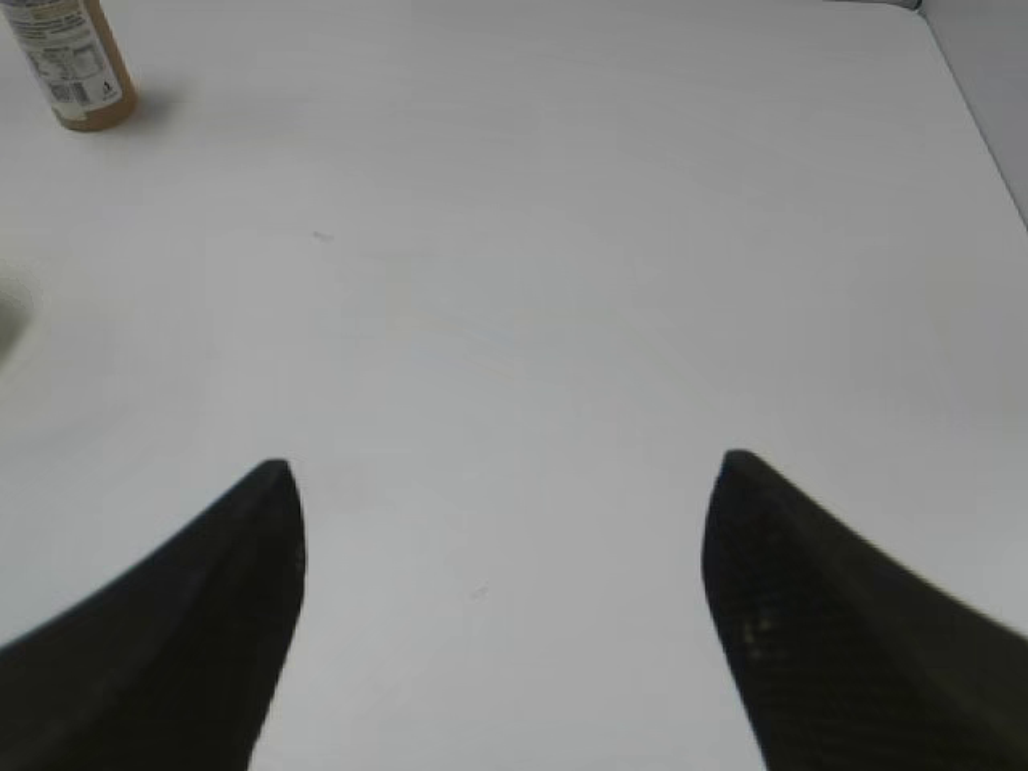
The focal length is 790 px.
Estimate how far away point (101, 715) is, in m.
0.061
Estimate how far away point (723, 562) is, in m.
0.114
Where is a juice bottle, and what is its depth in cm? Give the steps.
Pixel: (71, 65)
Edge pixels: (35, 75), (114, 35)
Size in the image = √((114 − 35)² + (75 − 35)²) = 89 px
Physical size ≈ 5.0 cm
Depth = focal length × physical size / size in the image = 790 × 5.0 / 89 = 44.4 cm
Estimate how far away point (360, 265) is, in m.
0.432
